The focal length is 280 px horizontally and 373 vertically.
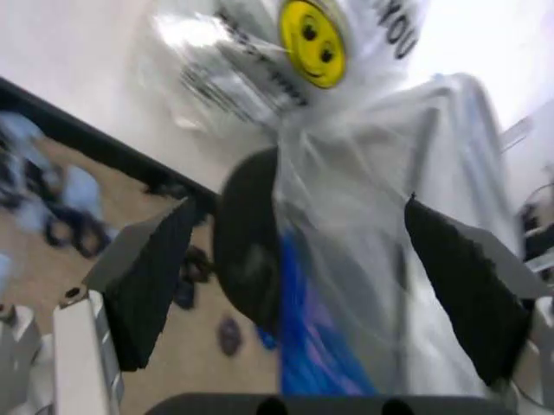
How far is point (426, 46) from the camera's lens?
44.7 centimetres

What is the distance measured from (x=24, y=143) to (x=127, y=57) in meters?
0.184

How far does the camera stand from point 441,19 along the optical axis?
422 millimetres

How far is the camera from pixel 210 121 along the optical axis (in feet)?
1.251

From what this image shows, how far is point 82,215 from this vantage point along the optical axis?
0.435 m

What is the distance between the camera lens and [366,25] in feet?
1.148

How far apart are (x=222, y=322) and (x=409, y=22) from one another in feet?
1.611

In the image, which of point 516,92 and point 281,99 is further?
point 516,92

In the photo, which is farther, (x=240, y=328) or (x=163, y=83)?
(x=240, y=328)

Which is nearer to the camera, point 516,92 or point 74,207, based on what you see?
point 74,207

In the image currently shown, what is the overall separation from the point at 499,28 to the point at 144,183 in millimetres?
643

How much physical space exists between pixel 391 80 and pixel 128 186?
46.5 cm

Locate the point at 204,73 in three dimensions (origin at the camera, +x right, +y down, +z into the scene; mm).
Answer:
(-86, -127, 350)

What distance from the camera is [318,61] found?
1.188 ft

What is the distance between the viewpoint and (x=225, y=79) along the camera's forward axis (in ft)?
1.181

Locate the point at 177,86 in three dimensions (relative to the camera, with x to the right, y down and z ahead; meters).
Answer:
(-0.121, -0.115, 0.354)

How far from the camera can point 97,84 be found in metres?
0.405

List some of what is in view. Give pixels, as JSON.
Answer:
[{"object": "covered bin", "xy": [251, 243]}]
